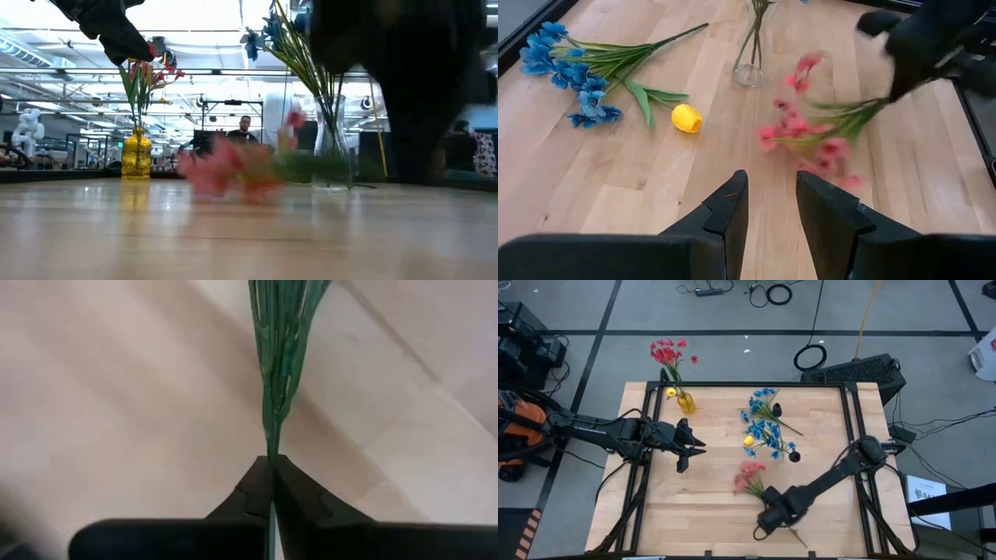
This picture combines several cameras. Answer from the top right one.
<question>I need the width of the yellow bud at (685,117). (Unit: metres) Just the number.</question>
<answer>0.042</answer>
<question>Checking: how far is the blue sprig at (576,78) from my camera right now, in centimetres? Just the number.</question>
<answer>32.9</answer>
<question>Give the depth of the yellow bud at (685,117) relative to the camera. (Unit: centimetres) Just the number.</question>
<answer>32.3</answer>
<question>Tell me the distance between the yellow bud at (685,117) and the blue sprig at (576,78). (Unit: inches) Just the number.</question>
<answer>6.2</answer>
